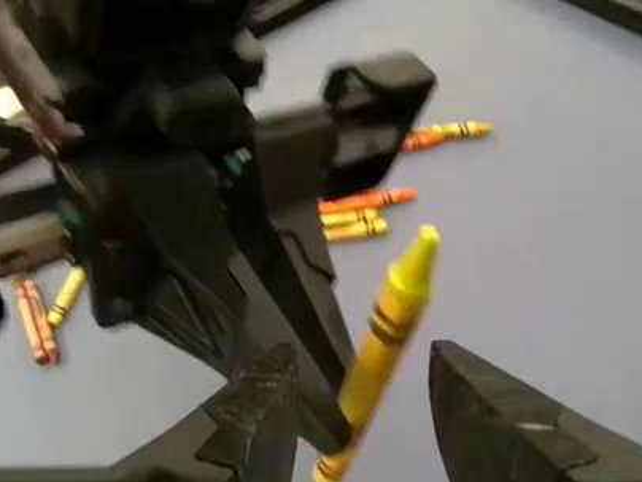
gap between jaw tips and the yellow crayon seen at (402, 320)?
1.5 centimetres
